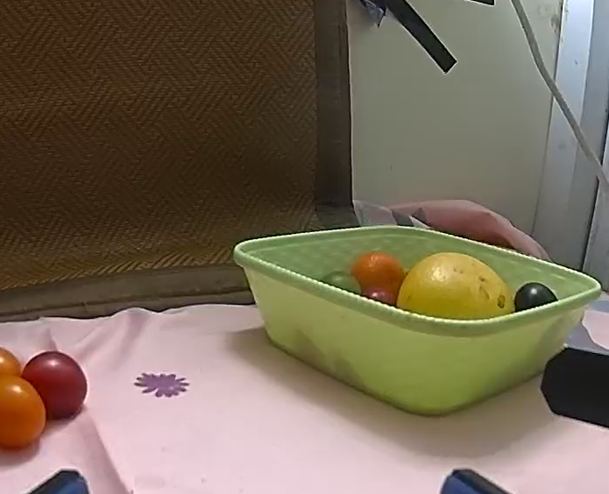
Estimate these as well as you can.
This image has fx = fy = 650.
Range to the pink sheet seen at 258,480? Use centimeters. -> Close to 24.0cm.
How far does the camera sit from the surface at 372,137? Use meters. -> 0.588m, roughly.
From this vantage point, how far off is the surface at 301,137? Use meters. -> 0.529m.
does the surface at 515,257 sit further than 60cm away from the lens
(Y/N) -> N
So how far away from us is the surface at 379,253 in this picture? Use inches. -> Its depth is about 17.2in.
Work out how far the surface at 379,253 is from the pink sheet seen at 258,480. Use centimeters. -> About 22.6cm apart.
